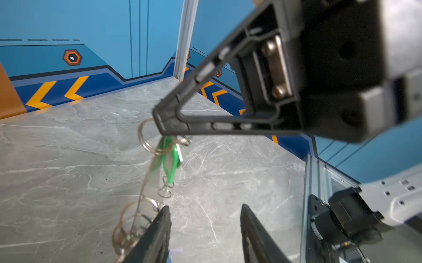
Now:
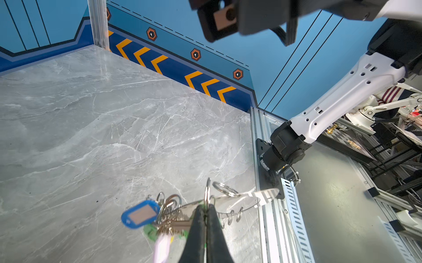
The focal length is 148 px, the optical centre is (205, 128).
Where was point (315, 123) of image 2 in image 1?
[401, 202]
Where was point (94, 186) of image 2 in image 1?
[145, 189]
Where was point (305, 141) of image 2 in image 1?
[383, 221]
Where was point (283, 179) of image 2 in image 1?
[342, 260]
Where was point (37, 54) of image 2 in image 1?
[137, 80]
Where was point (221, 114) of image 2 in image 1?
[270, 154]
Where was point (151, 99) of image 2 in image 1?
hidden
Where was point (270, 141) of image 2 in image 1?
[328, 203]
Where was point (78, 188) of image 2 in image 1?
[134, 187]
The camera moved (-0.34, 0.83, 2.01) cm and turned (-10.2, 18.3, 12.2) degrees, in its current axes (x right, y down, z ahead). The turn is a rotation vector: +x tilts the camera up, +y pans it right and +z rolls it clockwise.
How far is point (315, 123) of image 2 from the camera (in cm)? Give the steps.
Same point in image 1: (401, 202)
Lens distortion: small, but non-square pixels can throw off triangulation
Depth ≈ 34.5 cm
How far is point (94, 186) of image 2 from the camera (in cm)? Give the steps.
Same point in image 1: (145, 189)
Lens distortion: small
Without the rotation = (145, 189) rotated by (10.2, -18.3, -12.2) degrees = (101, 186)
Disparity in x = 101 - 94 = 7 px, too small to triangulate
Depth ≈ 27.8 cm
